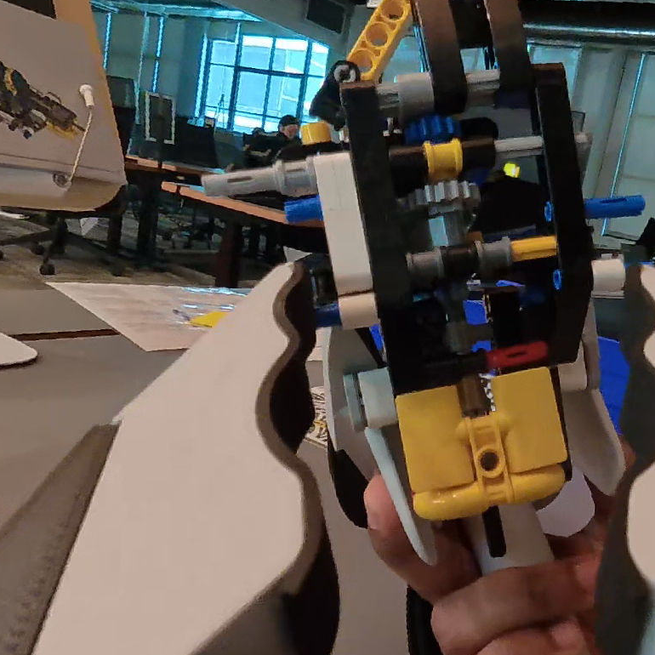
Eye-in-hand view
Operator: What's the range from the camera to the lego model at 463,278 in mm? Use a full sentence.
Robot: Along the camera's viewing axis, the lego model at 463,278 is 157mm out.
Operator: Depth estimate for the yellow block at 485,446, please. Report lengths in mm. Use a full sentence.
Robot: The range from the camera to the yellow block at 485,446 is 157mm.
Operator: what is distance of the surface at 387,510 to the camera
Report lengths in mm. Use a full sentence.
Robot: Relative to the camera, the surface at 387,510 sits at a depth of 195mm.
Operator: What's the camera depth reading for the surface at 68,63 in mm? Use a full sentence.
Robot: The distance between the lens and the surface at 68,63 is 586mm.
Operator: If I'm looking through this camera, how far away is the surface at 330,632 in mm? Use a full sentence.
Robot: The camera sees the surface at 330,632 at a depth of 81mm.
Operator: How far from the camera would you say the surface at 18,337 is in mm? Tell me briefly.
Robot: From the lens, the surface at 18,337 is about 643mm away.
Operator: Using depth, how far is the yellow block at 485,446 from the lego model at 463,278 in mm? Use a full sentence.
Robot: In the real scene, the yellow block at 485,446 and the lego model at 463,278 are separated by 40mm, point to point.
